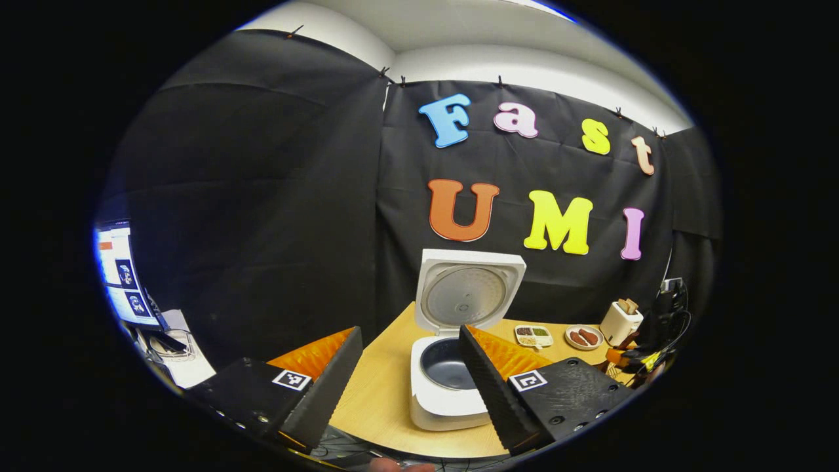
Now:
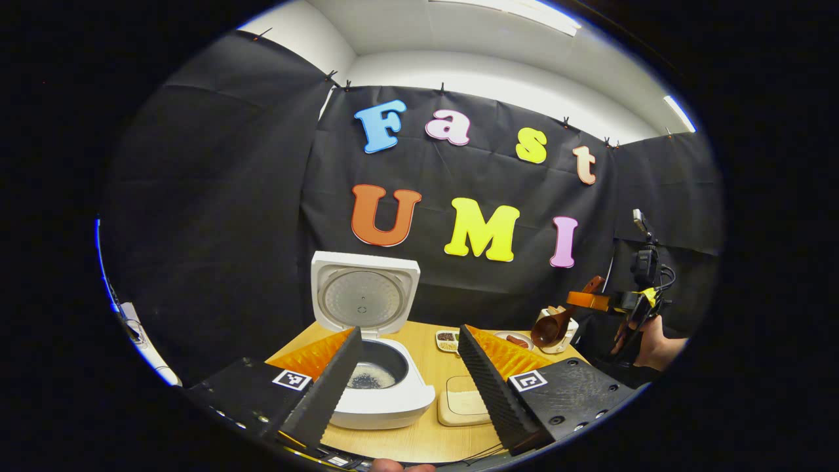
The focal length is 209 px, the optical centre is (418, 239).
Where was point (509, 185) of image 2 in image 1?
[580, 177]
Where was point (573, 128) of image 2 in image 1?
[627, 119]
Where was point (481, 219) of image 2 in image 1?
[558, 212]
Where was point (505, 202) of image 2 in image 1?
[579, 194]
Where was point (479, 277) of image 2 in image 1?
[555, 271]
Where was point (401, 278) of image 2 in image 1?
[507, 274]
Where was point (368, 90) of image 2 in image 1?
[426, 85]
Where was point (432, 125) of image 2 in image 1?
[500, 118]
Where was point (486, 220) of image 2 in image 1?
[563, 213]
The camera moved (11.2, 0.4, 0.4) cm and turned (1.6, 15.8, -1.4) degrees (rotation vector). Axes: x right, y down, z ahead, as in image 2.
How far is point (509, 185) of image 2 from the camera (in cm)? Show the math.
Same point in image 1: (580, 177)
Lens distortion: too large to triangulate
Depth ~ 93.8 cm
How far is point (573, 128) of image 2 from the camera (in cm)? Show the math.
Same point in image 1: (627, 119)
Lens distortion: too large to triangulate
Depth ~ 83.0 cm
